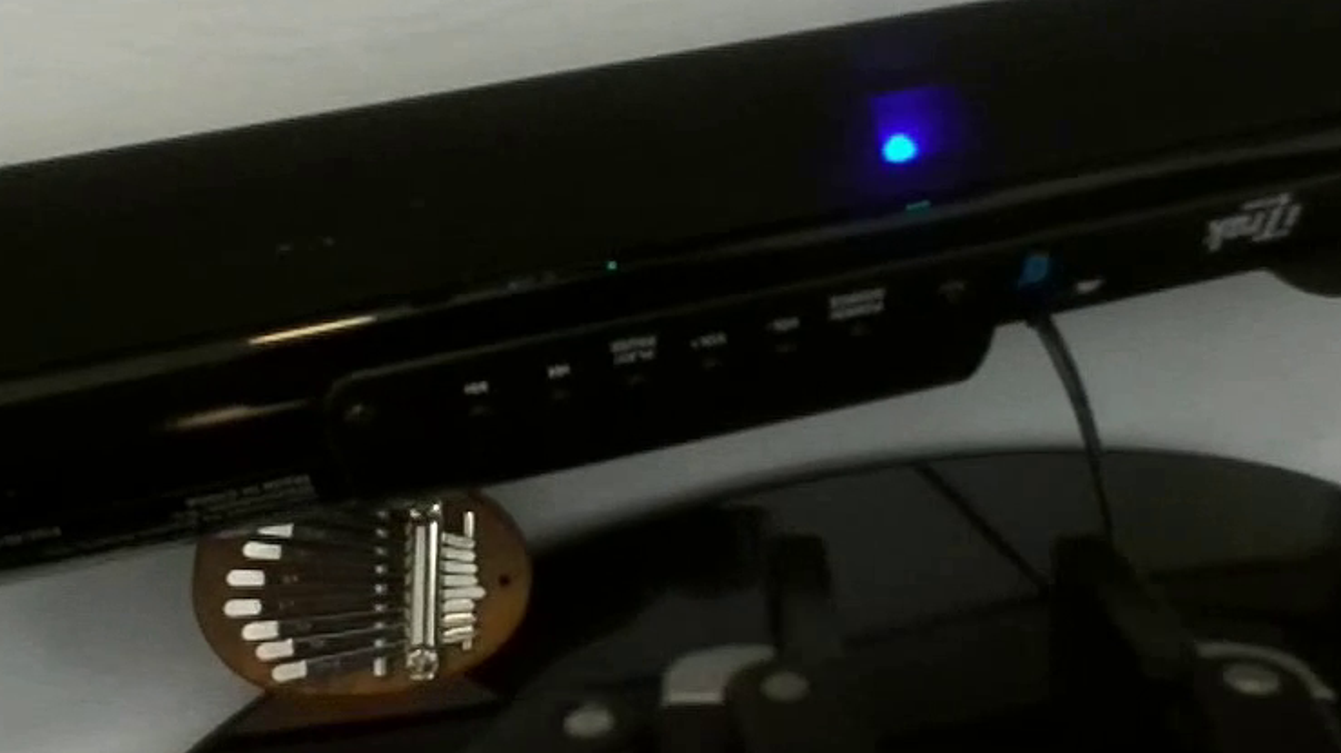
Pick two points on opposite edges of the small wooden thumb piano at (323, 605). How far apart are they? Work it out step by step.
Real size ≈ 7.0 cm
Edges: (196, 619), (532, 584)
Apparent size = √((532 - 196)² + (619 - 584)²) = 338 px
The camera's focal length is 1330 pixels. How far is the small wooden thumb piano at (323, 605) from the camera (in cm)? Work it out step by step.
Depth = focal length · real size / apparent size = 1330 · 7.0 / 338 = 27.5 cm
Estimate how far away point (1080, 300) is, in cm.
23.3
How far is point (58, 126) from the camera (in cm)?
26.8
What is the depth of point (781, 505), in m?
0.315
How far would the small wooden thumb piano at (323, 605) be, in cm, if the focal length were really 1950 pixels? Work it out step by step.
Depth = focal length · real size / apparent size = 1950 · 7.0 / 338 = 40.4 cm
